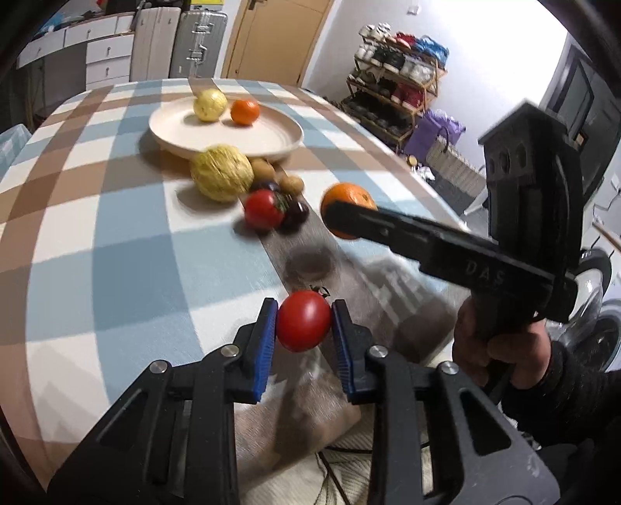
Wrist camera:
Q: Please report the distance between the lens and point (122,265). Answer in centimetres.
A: 14.4
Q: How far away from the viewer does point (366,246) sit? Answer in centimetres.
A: 24.9
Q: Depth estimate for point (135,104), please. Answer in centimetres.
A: 32.7
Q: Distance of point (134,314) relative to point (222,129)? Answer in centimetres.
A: 29.5
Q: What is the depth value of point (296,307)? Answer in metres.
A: 0.111
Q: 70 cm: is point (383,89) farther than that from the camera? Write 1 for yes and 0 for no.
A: 1
